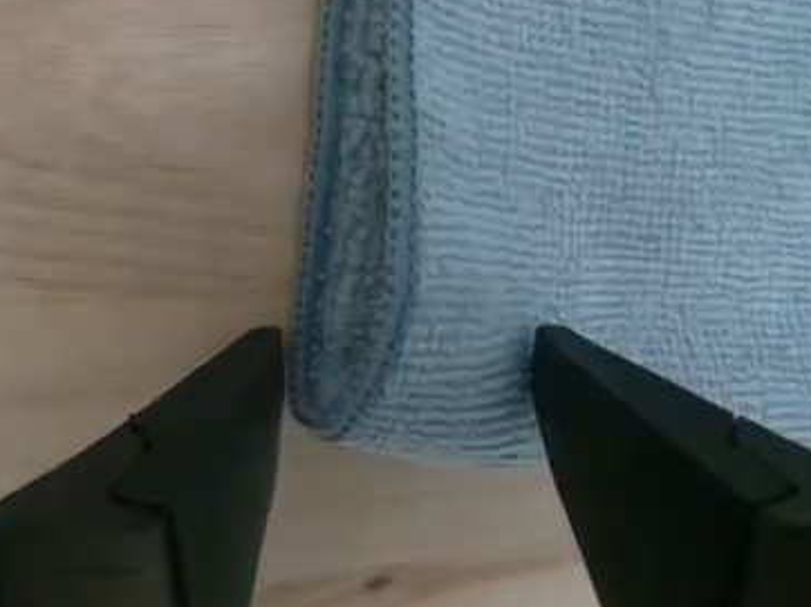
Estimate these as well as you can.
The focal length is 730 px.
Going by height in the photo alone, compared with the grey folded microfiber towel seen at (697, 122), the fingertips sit lower.
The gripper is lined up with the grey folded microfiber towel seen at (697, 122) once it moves 4.8cm to the right and 3.2cm up.
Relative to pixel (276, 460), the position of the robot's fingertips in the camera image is higher.
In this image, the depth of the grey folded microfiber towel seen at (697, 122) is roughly 12.0cm.
